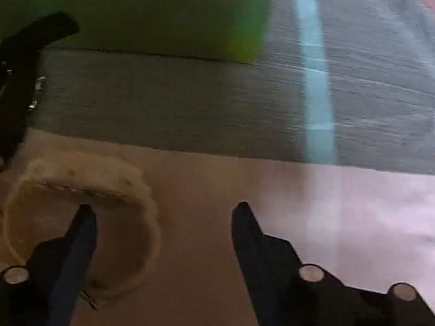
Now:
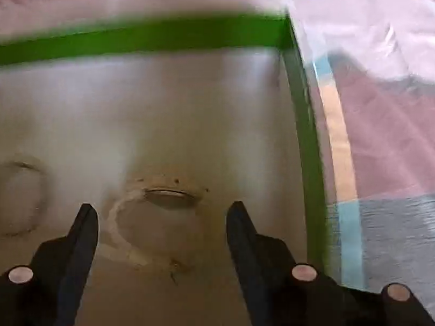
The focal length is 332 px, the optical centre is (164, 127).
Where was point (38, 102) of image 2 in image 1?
out of view
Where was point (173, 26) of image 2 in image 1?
out of view
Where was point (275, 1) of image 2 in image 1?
out of view
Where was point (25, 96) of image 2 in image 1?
out of view
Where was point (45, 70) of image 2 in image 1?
out of view
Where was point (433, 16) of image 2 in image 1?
out of view
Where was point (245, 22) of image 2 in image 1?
out of view
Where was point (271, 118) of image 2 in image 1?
out of view
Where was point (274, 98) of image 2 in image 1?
out of view
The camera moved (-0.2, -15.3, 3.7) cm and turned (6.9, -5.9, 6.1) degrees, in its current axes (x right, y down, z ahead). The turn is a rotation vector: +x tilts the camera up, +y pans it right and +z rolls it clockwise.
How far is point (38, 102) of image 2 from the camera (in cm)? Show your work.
Match in image 1: out of view, so can't triangulate
Estimated depth ≈ 28.4 cm
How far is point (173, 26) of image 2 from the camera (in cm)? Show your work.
Match in image 1: out of view, so can't triangulate
Estimated depth ≈ 21.8 cm
